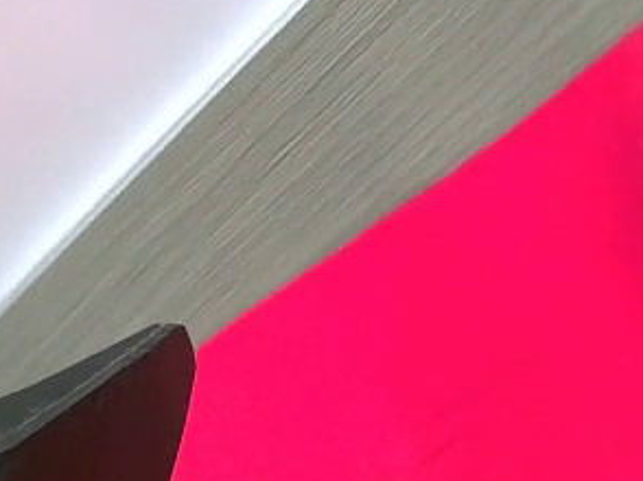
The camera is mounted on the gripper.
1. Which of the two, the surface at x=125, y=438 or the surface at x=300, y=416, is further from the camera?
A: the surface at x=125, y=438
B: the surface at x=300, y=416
B
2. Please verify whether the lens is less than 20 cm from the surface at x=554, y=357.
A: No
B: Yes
A
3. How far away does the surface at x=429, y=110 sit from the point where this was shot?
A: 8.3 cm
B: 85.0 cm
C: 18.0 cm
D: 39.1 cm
D
